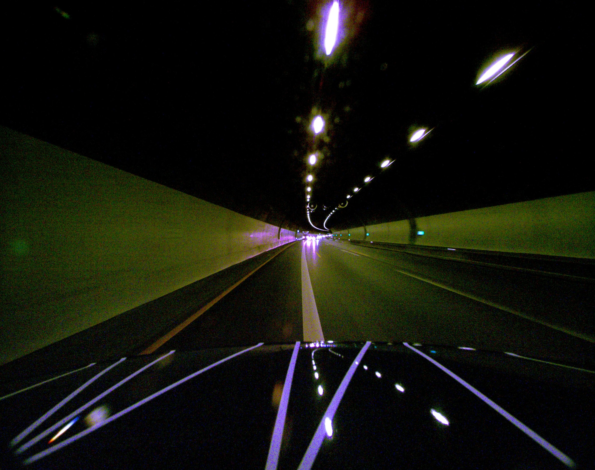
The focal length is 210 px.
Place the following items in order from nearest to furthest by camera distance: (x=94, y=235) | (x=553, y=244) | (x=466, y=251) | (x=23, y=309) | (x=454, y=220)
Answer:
1. (x=23, y=309)
2. (x=94, y=235)
3. (x=553, y=244)
4. (x=466, y=251)
5. (x=454, y=220)

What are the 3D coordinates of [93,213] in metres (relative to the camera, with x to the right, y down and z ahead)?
(-3.88, -0.45, 3.94)

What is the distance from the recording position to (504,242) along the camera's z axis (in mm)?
13168

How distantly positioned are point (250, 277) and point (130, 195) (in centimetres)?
507

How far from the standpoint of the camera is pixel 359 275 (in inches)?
338

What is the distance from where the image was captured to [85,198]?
3.79m

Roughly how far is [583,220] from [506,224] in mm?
3556

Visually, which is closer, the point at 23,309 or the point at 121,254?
the point at 23,309

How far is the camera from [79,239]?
3.75 metres

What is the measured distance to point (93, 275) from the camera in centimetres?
397

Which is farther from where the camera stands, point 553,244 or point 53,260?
point 553,244

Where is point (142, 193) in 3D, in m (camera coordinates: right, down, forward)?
(-3.76, -1.06, 5.02)

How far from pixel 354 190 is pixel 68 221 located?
91.1 feet

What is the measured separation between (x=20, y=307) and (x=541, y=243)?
739 inches

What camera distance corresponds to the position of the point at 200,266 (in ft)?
26.4

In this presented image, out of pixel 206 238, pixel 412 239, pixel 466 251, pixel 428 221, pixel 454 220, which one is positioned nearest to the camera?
pixel 206 238

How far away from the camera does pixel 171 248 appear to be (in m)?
6.42

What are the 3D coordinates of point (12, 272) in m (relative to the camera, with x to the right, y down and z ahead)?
(-3.94, 0.48, 2.87)

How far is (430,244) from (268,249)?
1661 centimetres

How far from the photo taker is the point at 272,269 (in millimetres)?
10385

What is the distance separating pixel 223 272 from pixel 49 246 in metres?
6.78

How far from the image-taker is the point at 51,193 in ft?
10.7

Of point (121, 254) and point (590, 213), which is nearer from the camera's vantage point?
point (121, 254)
